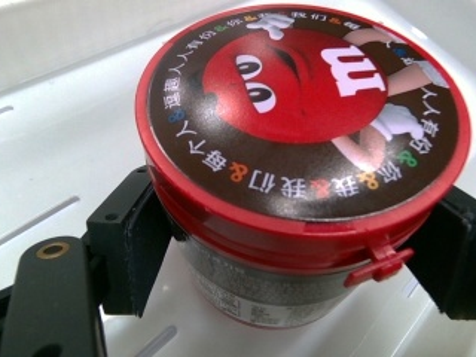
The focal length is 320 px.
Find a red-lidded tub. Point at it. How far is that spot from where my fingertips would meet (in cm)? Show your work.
Where the fingertips would meet: pixel (274, 184), depth ≈ 11.2 cm
Red-lidded tub: pixel (304, 119), depth ≈ 6.4 cm
Forward = object depth − fingertip depth = 6.4 − 11.2 = -4.8 cm
Right of the fingertips ≈ 0.2 cm
Down from the fingertips ≈ -1.4 cm
Distance = √(forward² + right² + down²) = √((-4.8)² + 0.2² + (-1.4)²) = 5.0 cm
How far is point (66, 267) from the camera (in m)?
0.061
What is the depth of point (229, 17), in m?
0.083
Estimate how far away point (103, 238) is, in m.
0.070
